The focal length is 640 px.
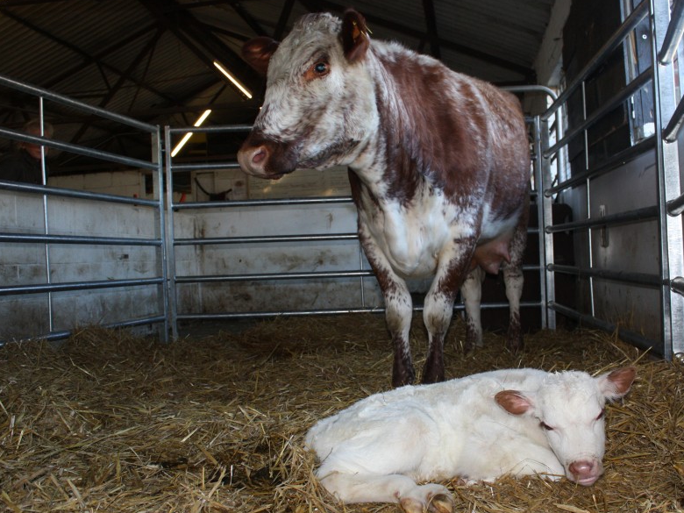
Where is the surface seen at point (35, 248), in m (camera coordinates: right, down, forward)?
(-2.70, -0.07, 5.80)

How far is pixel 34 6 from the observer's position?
1053cm

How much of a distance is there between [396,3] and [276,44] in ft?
21.3

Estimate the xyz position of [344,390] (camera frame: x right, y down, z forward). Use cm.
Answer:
(1, 74, 353)

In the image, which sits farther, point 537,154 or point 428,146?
point 537,154

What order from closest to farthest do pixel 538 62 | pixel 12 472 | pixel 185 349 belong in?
pixel 12 472 < pixel 185 349 < pixel 538 62

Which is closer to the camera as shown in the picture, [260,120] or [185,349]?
[260,120]

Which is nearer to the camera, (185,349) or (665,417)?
(665,417)

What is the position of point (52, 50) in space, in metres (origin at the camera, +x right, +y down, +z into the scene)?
(-5.47, -3.89, 12.51)

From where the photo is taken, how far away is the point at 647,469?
218 centimetres

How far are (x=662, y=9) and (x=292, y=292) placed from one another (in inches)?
240

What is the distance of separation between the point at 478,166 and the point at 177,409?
2.25 meters

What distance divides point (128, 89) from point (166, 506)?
15.0 metres

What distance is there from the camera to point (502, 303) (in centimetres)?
590

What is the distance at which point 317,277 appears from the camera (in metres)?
6.13

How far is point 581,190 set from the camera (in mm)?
5799

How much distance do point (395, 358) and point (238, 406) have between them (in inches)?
40.2

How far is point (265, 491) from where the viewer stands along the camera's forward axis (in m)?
2.22

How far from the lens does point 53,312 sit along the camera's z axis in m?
5.89

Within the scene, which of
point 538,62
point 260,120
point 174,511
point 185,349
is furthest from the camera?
point 538,62

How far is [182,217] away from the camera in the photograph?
875cm

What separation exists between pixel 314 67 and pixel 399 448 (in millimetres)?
2083

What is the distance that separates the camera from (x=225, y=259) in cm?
874
